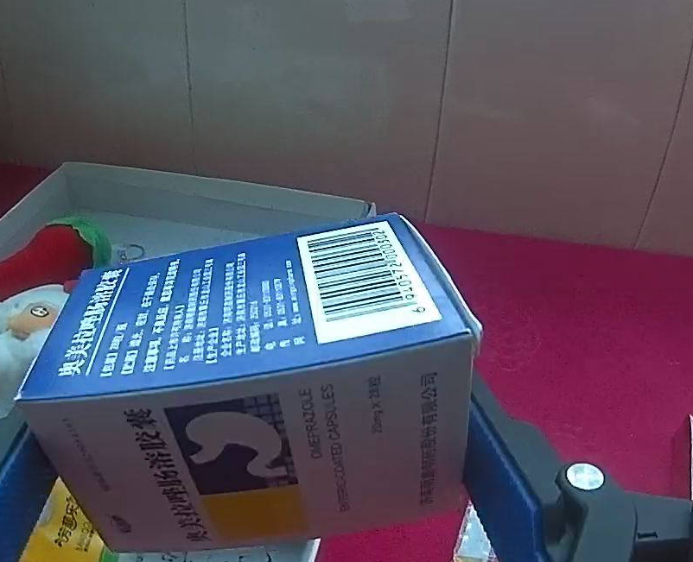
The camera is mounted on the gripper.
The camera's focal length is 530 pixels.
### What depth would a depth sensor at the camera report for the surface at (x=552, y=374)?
32.0 centimeters

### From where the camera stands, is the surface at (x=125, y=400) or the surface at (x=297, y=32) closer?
the surface at (x=125, y=400)

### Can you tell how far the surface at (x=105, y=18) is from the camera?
36.2 centimeters

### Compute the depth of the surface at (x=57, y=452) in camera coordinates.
8.5 centimeters

